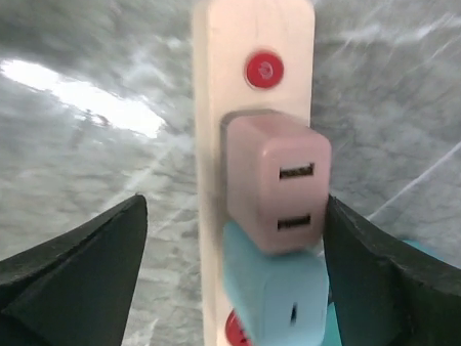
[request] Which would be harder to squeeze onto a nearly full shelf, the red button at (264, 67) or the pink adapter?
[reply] the pink adapter
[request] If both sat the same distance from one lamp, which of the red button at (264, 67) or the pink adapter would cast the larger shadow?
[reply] the pink adapter
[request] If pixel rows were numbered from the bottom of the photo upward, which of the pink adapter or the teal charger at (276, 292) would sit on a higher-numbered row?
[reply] the pink adapter
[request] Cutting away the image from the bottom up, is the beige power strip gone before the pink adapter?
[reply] no
